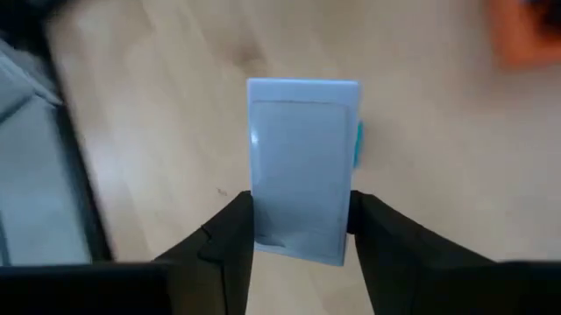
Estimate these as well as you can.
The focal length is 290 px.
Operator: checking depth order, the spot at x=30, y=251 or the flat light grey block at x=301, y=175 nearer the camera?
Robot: the flat light grey block at x=301, y=175
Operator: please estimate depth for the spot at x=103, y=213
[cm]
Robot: 29.6 centimeters
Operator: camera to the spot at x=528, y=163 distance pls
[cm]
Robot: 18.1 centimeters
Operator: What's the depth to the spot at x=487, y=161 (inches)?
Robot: 7.4 inches
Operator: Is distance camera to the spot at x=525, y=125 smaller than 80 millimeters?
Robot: no
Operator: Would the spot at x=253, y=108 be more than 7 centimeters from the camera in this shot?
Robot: yes
